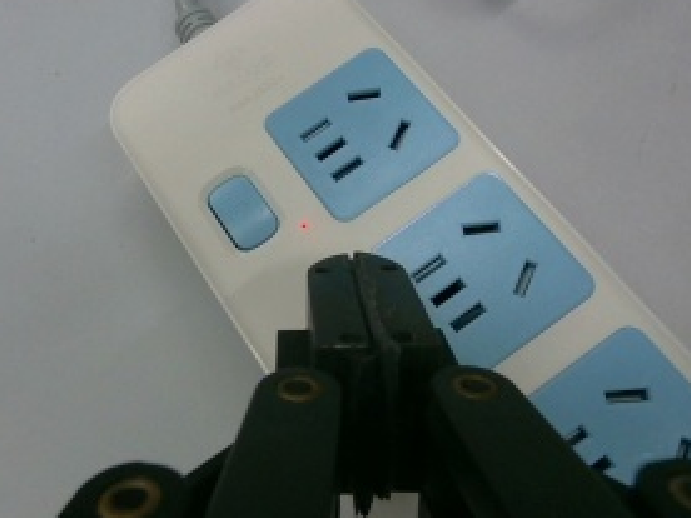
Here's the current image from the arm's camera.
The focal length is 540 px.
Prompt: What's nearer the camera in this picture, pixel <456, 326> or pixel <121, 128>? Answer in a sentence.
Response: Of the two, pixel <456, 326> and pixel <121, 128>, the one nearest the camera is pixel <456, 326>.

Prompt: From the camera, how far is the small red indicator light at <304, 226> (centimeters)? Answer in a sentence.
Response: The small red indicator light at <304, 226> has a depth from the camera of 12.1 cm.

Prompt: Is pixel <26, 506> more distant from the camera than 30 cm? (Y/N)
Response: N

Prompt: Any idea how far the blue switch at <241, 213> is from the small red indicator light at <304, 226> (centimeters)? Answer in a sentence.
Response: A string stretched from the blue switch at <241, 213> to the small red indicator light at <304, 226> would measure 1.5 cm.

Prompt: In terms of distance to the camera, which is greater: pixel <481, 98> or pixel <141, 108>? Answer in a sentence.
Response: Between pixel <481, 98> and pixel <141, 108>, the one lying at greater depth is pixel <481, 98>.

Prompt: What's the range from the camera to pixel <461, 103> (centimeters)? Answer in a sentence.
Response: The estimated depth of pixel <461, 103> from the camera is 16.0 cm.

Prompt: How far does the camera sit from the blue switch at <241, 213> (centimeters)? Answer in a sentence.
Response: Relative to the camera, the blue switch at <241, 213> sits at a depth of 12.3 cm.

